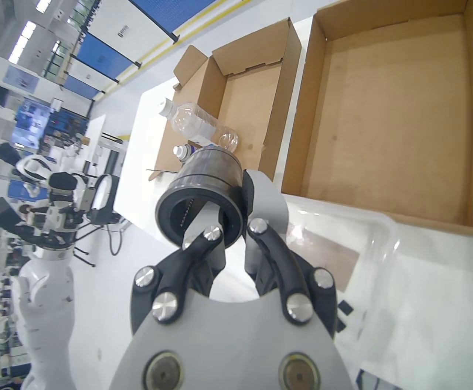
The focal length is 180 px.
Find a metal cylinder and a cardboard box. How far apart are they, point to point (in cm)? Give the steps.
Metal cylinder: pixel (212, 174), depth ≈ 10.9 cm
Cardboard box: pixel (381, 137), depth ≈ 24.4 cm
Difference across the image ≈ 23.4 cm
Depth difference = 24.4 - 10.9 = 13.5 cm
Straight-line distance = √(difference across the image² + depth difference²) = √(23.4² + 13.5²) = 27.0 cm
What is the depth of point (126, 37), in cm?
296.1
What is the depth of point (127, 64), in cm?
370.6
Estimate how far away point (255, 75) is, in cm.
41.2
